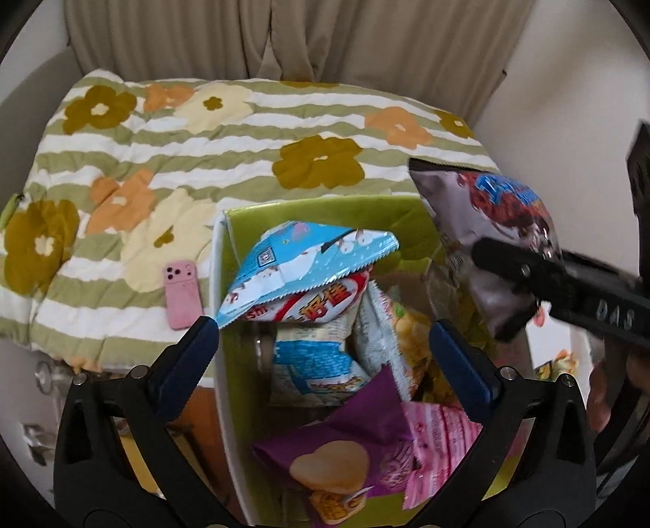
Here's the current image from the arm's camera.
Query: what is distance between pixel (311, 79) and pixel (206, 99)
Measure in centimetres.
Result: About 48.0cm.
Query: Could you estimate how far the lime-green box at (325, 211) is from the camera (centimetres)?
Result: About 20.3cm.
Query: Find the green-and-white striped quilt. Give the pixel, then the depth in centimetres.
Result: (228, 134), 64.6cm
Query: What's the depth of pixel (169, 310) in this frame (centimetres)?
Result: About 39.3cm.
Query: Is a pink phone in the frame?
Result: Yes.
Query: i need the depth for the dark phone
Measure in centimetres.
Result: Not in frame.
